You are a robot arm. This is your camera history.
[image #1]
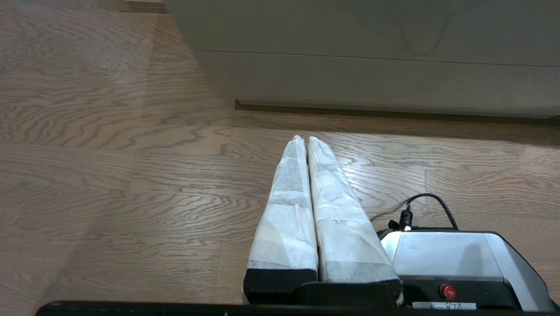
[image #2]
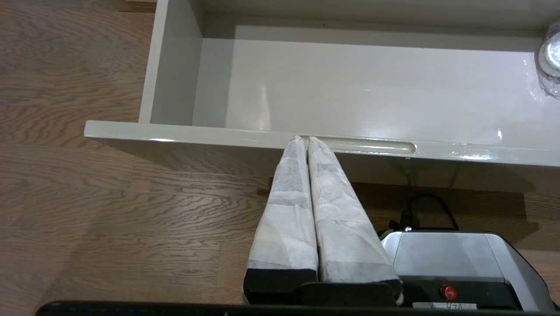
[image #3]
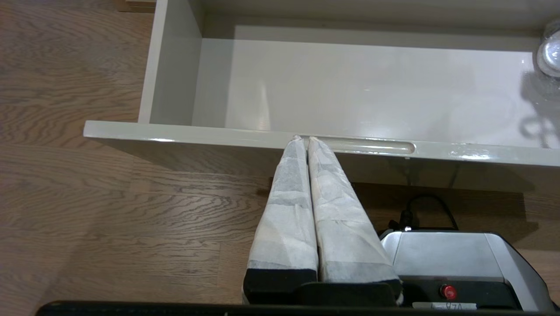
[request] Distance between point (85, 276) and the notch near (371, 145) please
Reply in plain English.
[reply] They're about 95.0 centimeters apart.
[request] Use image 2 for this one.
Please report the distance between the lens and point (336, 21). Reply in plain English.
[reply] Point (336, 21) sits about 54.9 centimeters away.
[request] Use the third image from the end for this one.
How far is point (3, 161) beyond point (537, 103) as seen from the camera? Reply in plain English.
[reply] Around 18.6 centimeters deeper.
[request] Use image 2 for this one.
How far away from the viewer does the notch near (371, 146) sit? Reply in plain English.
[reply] About 30.2 centimeters.
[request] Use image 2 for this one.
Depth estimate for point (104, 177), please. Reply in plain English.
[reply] Roughly 90.7 centimeters.
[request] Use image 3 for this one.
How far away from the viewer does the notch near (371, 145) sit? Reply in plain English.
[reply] Approximately 30.1 centimeters.
